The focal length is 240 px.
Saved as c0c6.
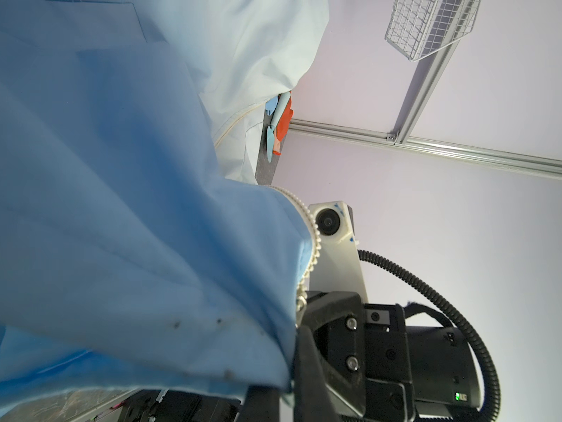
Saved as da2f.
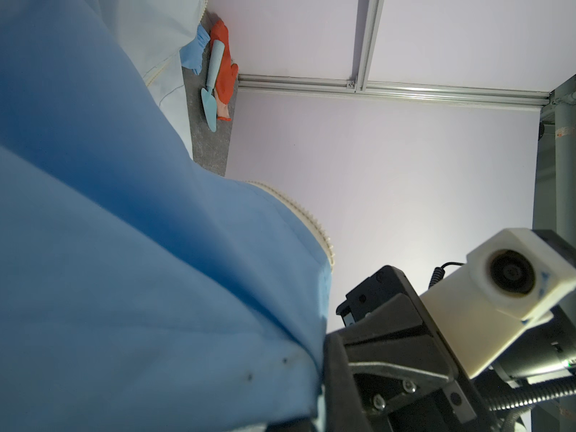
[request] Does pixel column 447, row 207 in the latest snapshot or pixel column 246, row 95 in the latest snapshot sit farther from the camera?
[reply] Pixel column 246, row 95 in the latest snapshot
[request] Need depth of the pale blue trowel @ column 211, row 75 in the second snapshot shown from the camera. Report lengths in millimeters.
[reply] ~590mm
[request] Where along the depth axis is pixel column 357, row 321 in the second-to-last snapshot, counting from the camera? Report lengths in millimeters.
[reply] ~157mm
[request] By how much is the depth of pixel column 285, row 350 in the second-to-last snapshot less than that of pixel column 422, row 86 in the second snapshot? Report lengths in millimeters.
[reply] 597mm
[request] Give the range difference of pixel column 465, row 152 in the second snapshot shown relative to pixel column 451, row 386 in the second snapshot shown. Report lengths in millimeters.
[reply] ~573mm
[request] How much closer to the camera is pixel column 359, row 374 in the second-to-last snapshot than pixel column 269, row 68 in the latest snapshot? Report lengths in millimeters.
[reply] 608mm
